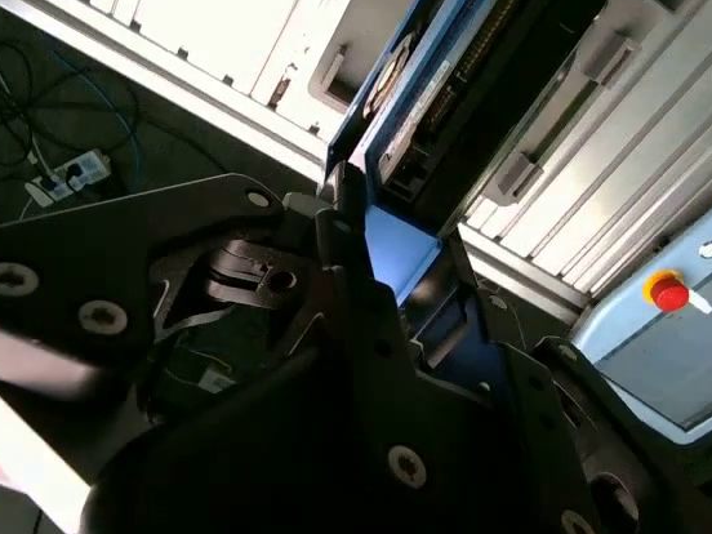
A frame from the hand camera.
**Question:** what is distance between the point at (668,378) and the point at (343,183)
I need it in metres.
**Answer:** around 0.534 metres

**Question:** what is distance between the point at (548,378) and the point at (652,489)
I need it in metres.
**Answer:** around 0.026 metres

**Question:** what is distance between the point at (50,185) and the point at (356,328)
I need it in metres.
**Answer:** around 1.492 metres

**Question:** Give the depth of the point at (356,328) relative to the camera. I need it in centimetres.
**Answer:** around 8.6 centimetres

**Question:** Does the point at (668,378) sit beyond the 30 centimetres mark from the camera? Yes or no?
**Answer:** yes

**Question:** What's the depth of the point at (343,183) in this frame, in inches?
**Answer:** around 5.4 inches

